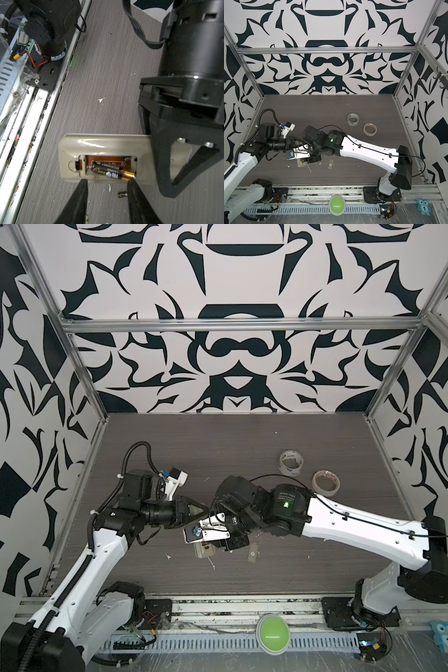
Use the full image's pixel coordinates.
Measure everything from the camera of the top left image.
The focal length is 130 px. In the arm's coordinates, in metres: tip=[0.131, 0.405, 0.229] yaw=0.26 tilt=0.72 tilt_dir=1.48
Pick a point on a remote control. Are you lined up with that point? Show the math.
Remote control: pixel (102, 144)
Spot straight below the gripper: (98, 175)
Gap right in the image ≈ 0.002 m
Gap up in the image ≈ 0.027 m
Image right, in the arm's axes = (cos(yaw), sin(yaw)) = (cos(0.26), sin(0.26)) = (0.966, 0.257)
Image up, in the arm's axes = (-sin(yaw), cos(yaw)) = (-0.257, 0.966)
Move = gap right × image right + gap up × image up = 0.002 × (0.966, 0.257) + 0.027 × (-0.257, 0.966) = (-0.005, 0.027) m
New position = tip + move = (0.131, 0.405) + (-0.005, 0.027) = (0.126, 0.432) m
Length of the move = √((-0.005)² + 0.027²) = 0.027 m
Lined up (within 0.02 m)? 0.027 ≥ 0.02, so no
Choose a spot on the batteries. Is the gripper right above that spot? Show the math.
Batteries: pixel (112, 172)
Spot straight below the gripper: (98, 175)
Gap right in the image ≈ 0.012 m
Gap up in the image ≈ 0.004 m
Image right, in the arm's axes = (cos(yaw), sin(yaw)) = (cos(0.26), sin(0.26)) = (0.966, 0.257)
Image up, in the arm's axes = (-sin(yaw), cos(yaw)) = (-0.257, 0.966)
Move = gap right × image right + gap up × image up = 0.012 × (0.966, 0.257) + 0.004 × (-0.257, 0.966) = (0.011, 0.007) m
New position = tip + move = (0.131, 0.405) + (0.011, 0.007) = (0.142, 0.412) m
Length of the move = √(0.011² + 0.007²) = 0.013 m
Lined up (within 0.02 m)? 0.013 < 0.02, so yes
